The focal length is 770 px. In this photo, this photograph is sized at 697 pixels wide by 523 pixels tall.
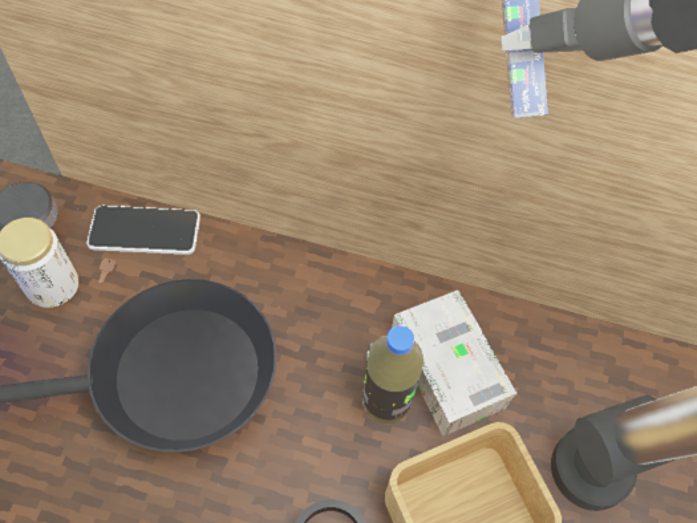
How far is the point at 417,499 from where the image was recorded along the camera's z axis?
0.978 meters

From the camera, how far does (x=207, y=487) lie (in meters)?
0.981

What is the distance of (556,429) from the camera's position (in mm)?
1031

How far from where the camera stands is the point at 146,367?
1.053 metres

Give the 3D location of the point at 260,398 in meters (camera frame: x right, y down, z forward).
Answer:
(-0.112, 0.176, 0.999)

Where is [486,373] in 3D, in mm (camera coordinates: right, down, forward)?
(181, 147, 1003)

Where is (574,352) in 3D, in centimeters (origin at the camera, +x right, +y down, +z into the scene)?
(32.2, 13.0, 108.8)

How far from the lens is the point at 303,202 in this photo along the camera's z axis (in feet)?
5.090

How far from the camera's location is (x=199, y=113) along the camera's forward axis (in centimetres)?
139.8

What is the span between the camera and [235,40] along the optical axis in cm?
120.9

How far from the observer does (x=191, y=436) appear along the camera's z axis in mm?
1008

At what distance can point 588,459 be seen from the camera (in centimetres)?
89.5

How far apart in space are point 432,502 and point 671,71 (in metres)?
0.650
